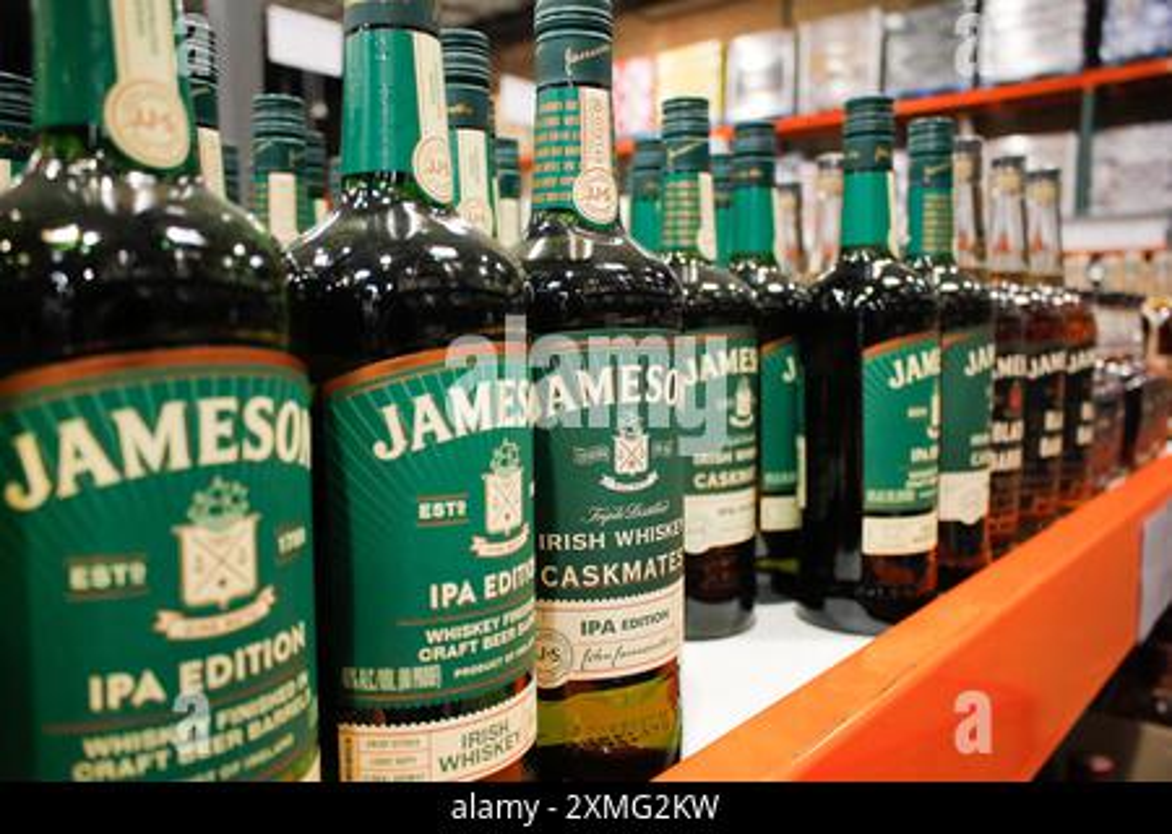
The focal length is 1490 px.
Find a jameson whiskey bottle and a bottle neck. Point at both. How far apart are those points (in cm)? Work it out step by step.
Jameson whiskey bottle: at (714, 392), depth ≈ 79.1 cm
Bottle neck: at (576, 131), depth ≈ 63.4 cm
Offset across the image ≈ 13.0 cm
Depth offset = 79.1 - 63.4 = 15.7 cm
Distance = √(offset across the image² + depth offset²) = √(13.0² + 15.7²) = 20.4 cm
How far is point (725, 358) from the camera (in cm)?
79.1
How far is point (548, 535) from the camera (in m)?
0.63
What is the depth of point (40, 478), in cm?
47.4
